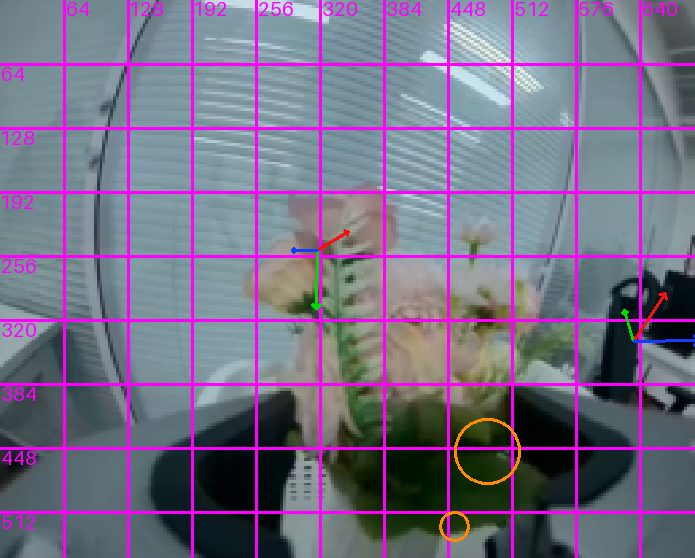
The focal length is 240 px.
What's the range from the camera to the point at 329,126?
About 38.3 cm.
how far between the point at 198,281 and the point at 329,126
About 36.2 cm.
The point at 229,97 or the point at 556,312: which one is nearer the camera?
The point at 229,97.
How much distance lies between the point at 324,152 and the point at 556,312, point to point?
About 91.6 cm.
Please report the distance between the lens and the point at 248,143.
About 36.3 cm.
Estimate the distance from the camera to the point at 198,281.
About 40.9 cm.
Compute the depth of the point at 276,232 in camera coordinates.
About 41.9 cm.
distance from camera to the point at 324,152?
About 39.6 cm.
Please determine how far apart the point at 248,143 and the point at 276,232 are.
About 16.1 cm.
